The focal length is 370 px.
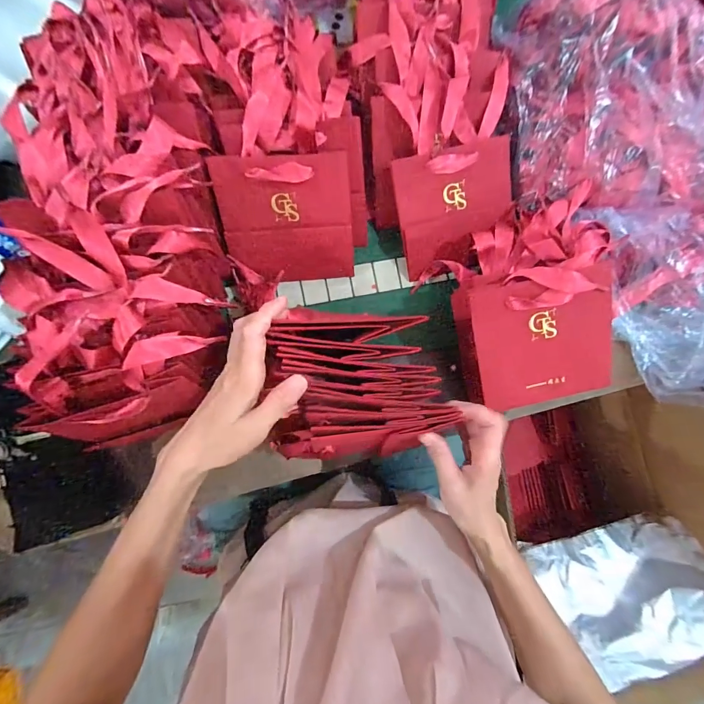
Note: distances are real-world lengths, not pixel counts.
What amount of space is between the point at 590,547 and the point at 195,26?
0.96 m

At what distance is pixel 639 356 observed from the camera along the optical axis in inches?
17.34

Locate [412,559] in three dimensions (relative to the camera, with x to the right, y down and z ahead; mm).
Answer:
(64, 214, 373)

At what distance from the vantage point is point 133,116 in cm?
36.2

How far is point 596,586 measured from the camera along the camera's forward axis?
2.088ft

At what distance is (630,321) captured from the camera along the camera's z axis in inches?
16.95

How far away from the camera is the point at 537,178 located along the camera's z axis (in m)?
0.43

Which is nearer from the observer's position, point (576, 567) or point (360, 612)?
point (360, 612)

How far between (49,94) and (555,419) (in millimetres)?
950

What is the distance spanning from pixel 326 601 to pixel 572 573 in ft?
1.95

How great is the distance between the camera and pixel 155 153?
0.34 m

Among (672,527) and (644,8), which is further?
(672,527)

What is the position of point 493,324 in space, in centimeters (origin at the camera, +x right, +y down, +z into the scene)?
(14.6, -2.8, 36.6)

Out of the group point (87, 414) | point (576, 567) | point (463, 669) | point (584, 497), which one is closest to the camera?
point (463, 669)

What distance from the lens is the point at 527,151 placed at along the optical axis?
42.4cm

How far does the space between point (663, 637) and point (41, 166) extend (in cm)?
100.0

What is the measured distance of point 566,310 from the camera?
355 mm

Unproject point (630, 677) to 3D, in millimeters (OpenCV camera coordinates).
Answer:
(455, 531, 559)

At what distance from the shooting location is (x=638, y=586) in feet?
2.02

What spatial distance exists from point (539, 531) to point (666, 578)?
0.25 meters

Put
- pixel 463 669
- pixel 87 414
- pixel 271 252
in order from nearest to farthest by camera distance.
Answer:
1. pixel 463 669
2. pixel 87 414
3. pixel 271 252

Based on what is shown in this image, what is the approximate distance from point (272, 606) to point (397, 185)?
416 mm

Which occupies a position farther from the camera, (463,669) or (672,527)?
(672,527)
